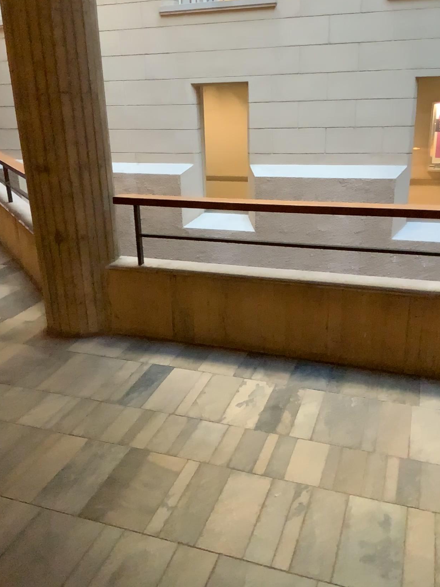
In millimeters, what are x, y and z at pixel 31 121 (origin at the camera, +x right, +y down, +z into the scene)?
(-1111, -1012, 3282)

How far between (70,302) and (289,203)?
1566mm

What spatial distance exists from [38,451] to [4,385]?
718mm

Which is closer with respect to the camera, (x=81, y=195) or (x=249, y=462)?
(x=249, y=462)

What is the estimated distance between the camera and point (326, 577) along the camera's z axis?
6.34ft

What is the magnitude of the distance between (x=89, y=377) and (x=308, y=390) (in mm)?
1232

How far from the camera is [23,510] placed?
2.24 metres

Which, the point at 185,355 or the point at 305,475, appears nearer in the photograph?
the point at 305,475

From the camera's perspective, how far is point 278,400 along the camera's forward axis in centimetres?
297

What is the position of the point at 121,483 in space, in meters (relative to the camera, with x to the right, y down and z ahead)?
(-0.41, 0.80, 2.38)

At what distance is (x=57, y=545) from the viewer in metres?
2.08

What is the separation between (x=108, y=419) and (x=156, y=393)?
33 centimetres

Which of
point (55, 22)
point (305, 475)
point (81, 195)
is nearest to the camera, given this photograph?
point (305, 475)

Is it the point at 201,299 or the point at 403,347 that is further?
the point at 201,299

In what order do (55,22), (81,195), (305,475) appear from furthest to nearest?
(81,195) > (55,22) > (305,475)

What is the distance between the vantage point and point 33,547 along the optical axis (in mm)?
2065

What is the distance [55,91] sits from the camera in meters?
3.18

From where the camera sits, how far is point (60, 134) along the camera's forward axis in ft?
10.7

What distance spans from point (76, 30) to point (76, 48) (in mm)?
99

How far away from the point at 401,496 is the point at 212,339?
1.58 m

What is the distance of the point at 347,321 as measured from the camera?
3.25 metres

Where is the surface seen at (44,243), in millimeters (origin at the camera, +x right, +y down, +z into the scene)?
(-1087, -307, 3475)

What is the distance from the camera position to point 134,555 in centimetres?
202
